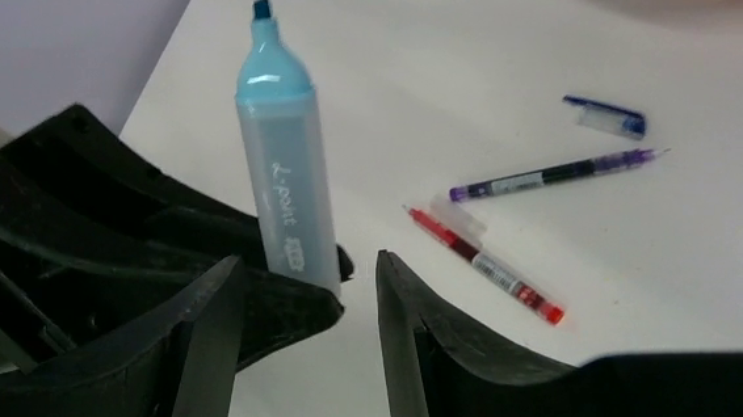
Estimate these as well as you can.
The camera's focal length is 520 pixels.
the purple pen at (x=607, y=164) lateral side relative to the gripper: right
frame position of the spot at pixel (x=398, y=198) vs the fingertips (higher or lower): higher
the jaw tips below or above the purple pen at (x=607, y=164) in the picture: below
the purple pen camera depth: 28.1 cm
